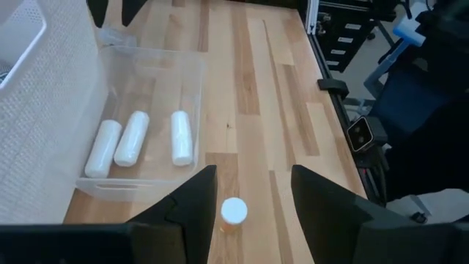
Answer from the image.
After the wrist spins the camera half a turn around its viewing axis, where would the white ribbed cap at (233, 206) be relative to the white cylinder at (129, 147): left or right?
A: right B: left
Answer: B
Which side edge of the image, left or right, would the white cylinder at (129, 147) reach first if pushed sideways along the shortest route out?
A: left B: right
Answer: A
